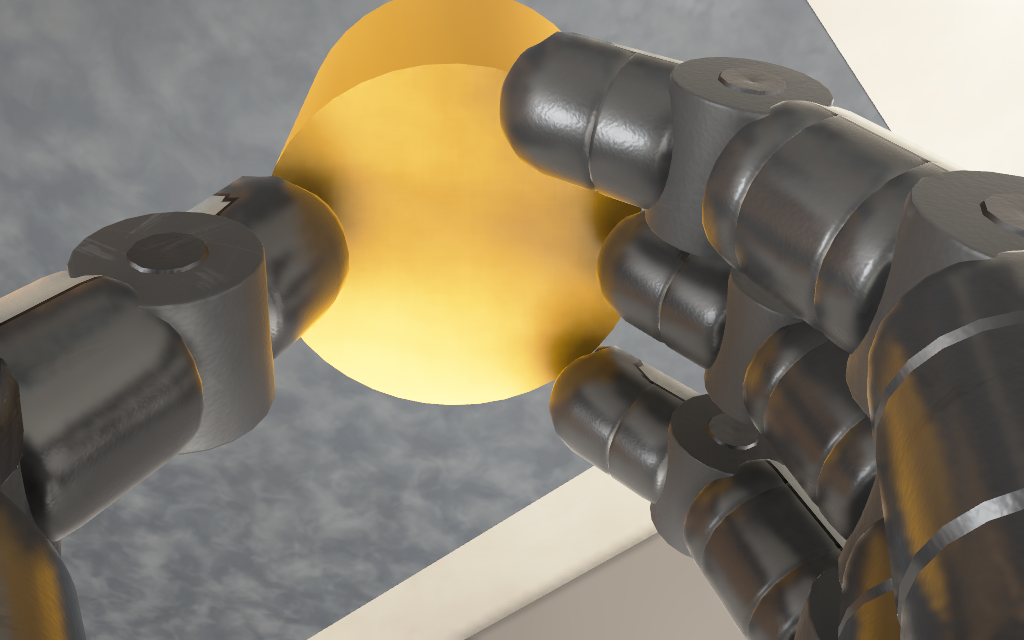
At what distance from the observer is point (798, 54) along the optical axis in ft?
2.158

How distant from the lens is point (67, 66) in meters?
0.654

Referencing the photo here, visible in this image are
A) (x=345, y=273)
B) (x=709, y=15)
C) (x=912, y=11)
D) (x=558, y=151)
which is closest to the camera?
(x=558, y=151)

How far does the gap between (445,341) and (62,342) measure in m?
0.081

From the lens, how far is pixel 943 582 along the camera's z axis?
0.061 m

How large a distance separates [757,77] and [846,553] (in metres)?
0.063

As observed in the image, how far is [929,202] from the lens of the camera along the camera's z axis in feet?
0.301

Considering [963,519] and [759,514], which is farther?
[759,514]

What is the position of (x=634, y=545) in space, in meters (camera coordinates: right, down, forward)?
(0.273, 0.502, 2.040)

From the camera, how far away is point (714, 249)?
4.82 inches

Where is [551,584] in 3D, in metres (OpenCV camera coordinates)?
(0.091, 0.610, 2.113)

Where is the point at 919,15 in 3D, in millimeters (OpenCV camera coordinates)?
(618, -462, 1389)

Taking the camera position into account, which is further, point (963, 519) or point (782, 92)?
point (782, 92)

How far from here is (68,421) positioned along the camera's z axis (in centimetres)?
10.5

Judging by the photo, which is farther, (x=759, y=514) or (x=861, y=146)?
(x=759, y=514)

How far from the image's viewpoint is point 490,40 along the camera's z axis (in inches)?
6.47

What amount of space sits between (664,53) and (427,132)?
1.769 ft

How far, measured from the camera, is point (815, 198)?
102 mm

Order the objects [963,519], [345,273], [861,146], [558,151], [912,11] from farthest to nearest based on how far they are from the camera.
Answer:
[912,11] > [345,273] > [558,151] > [861,146] > [963,519]

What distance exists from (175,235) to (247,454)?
77.7cm

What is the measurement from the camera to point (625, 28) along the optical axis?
645 mm

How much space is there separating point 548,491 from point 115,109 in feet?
1.685
